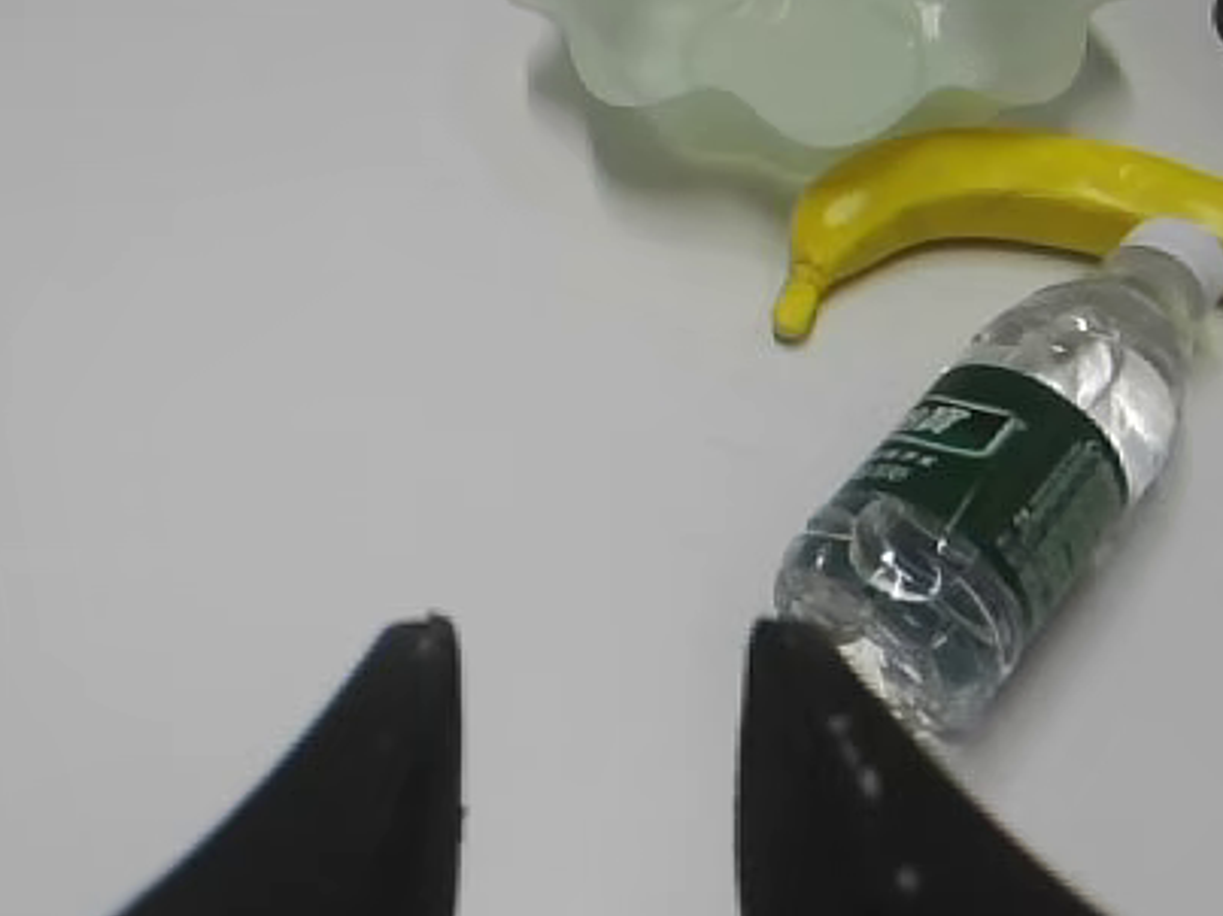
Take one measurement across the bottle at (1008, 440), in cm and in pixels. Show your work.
Actual span ≈ 5.6 cm
Opposite edges: (935, 386), (1118, 521)
Span in pixels = √((1118 − 935)² + (521 − 386)²) = 227 px
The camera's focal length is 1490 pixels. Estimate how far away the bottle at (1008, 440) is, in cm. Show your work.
Depth = focal length × actual span ÷ span in pixels = 1490 × 5.6 ÷ 227 = 36.8 cm
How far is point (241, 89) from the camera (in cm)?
57.4
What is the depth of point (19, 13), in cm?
61.8
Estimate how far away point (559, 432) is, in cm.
44.9
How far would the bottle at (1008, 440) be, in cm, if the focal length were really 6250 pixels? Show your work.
Depth = focal length × actual span ÷ span in pixels = 6250 × 5.6 ÷ 227 = 154.2 cm
